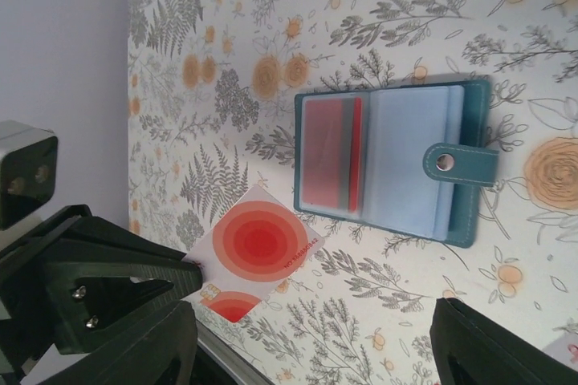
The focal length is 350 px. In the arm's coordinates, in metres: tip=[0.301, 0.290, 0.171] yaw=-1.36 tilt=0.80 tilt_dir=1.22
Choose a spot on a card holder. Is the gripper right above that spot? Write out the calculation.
Card holder: at (395, 166)
Spot straight below the gripper: (491, 238)
Gap right in the image ≈ -0.057 m
Gap up in the image ≈ 0.046 m
Image right, in the arm's axes = (cos(yaw), sin(yaw)) = (cos(-1.36), sin(-1.36)) = (0.209, -0.978)
Image up, in the arm's axes = (-sin(yaw), cos(yaw)) = (0.978, 0.209)
Move = gap right × image right + gap up × image up = -0.057 × (0.209, -0.978) + 0.046 × (0.978, 0.209) = (0.033, 0.065) m
Goal = tip + move = (0.301, 0.290) + (0.033, 0.065) = (0.334, 0.355) m
Length of the move = √(0.033² + 0.065²) = 0.073 m
Lined up (within 0.02 m)? 0.073 ≥ 0.02, so no
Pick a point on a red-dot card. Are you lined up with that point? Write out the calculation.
Red-dot card: at (260, 242)
Spot straight below the gripper: (491, 238)
Gap right in the image ≈ -0.087 m
Gap up in the image ≈ 0.003 m
Image right, in the arm's axes = (cos(yaw), sin(yaw)) = (cos(-1.36), sin(-1.36)) = (0.209, -0.978)
Image up, in the arm's axes = (-sin(yaw), cos(yaw)) = (0.978, 0.209)
Move = gap right × image right + gap up × image up = -0.087 × (0.209, -0.978) + 0.003 × (0.978, 0.209) = (-0.015, 0.086) m
Goal = tip + move = (0.301, 0.290) + (-0.015, 0.086) = (0.286, 0.376) m
Length of the move = √((-0.015)² + 0.086²) = 0.087 m
Lined up (within 0.02 m)? 0.087 ≥ 0.02, so no
